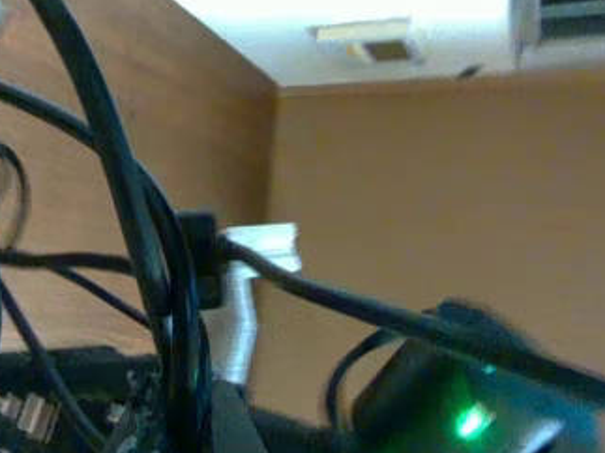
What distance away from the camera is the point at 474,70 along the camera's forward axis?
3.248 ft

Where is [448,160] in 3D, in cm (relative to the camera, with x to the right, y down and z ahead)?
(22.3, -10.6, 99.9)

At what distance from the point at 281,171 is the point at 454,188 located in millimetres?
285

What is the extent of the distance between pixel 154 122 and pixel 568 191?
601 mm

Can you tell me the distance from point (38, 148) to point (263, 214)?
53.7 centimetres

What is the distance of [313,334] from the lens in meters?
1.015

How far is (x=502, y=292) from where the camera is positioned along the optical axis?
944mm

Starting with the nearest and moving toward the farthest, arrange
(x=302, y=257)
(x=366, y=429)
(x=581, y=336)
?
(x=366, y=429) → (x=581, y=336) → (x=302, y=257)

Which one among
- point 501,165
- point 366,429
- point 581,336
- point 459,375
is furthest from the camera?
point 501,165

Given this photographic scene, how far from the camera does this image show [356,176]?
1.039 m

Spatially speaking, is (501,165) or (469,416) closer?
(469,416)

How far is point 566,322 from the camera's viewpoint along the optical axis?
91.2cm

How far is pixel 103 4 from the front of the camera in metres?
0.607

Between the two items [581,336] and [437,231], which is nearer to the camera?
[581,336]

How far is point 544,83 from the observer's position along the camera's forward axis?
0.976 m

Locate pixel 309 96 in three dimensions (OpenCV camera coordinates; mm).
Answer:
(10, -231, 1083)

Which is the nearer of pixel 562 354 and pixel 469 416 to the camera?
pixel 469 416

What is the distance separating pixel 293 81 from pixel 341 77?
0.279 feet

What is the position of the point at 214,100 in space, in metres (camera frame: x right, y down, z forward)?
(-0.126, -0.180, 0.851)

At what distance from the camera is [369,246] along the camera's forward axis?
3.336 ft

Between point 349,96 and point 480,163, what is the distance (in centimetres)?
24.1

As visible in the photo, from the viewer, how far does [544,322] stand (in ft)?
3.022

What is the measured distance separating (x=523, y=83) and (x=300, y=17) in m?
0.388
